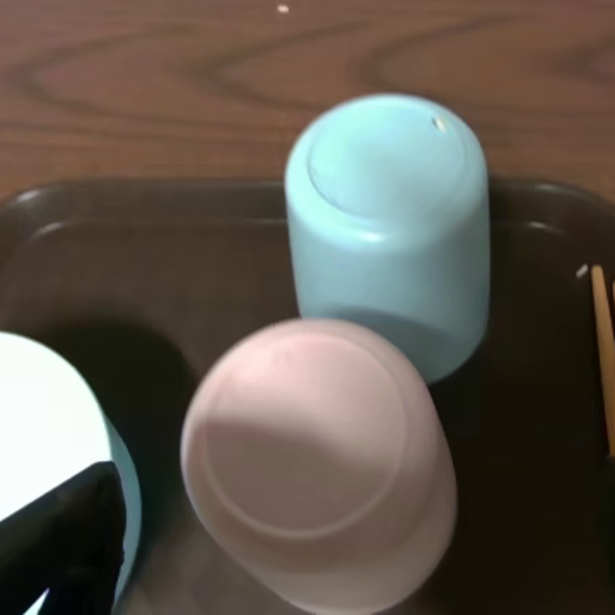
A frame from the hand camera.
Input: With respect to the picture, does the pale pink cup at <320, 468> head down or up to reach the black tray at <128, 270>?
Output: Up
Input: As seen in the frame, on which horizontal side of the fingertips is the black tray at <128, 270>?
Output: Left
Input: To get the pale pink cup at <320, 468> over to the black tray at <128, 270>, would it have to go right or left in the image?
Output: Left
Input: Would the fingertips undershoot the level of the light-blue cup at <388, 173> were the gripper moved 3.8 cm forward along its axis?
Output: Yes
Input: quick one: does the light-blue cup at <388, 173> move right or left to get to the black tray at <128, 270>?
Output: Left
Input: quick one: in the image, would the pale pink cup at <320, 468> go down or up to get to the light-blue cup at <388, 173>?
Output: Up
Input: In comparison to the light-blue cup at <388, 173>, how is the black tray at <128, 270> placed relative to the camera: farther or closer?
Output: Farther
